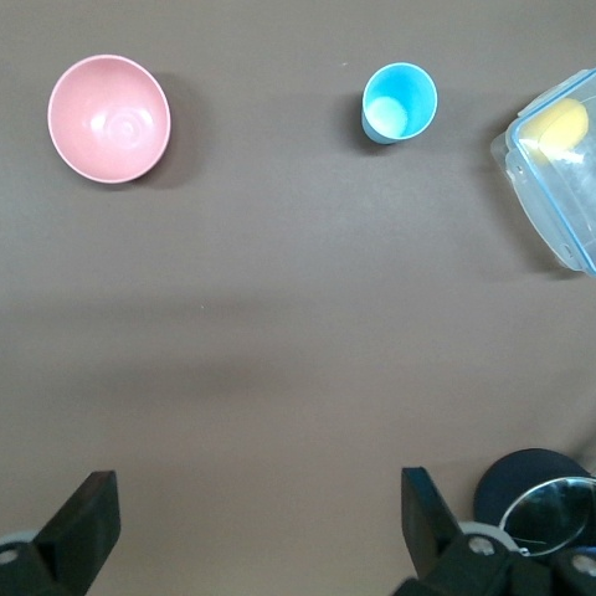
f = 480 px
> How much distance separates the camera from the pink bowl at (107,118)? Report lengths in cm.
55.6 cm
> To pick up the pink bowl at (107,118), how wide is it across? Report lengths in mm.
134 mm
